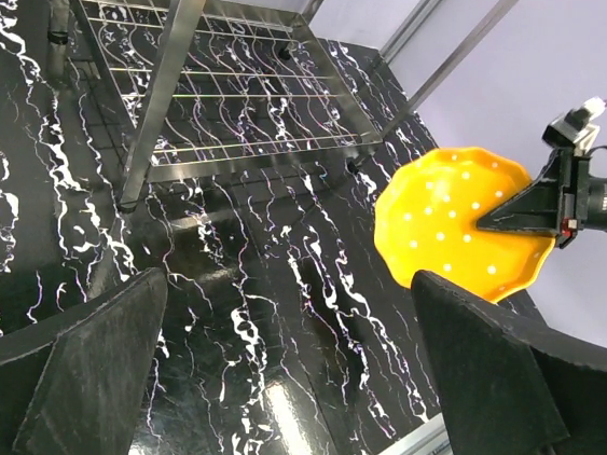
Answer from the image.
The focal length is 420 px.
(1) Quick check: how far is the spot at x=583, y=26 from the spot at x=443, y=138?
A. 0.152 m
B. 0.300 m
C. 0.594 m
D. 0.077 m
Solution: B.
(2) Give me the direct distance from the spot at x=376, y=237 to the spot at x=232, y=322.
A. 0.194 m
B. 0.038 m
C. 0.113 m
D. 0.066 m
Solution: A.
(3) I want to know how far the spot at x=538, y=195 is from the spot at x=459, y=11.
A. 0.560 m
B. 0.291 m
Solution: A.
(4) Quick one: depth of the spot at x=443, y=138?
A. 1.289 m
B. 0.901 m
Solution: B.
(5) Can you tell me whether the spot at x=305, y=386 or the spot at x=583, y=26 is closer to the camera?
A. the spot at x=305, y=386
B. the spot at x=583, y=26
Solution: A.
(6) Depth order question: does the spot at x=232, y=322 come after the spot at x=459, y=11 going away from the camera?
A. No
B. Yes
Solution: A.
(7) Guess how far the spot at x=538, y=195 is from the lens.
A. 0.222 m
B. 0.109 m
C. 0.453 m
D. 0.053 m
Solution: C.
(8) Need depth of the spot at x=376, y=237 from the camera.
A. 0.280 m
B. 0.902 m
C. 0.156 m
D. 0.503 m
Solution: D.
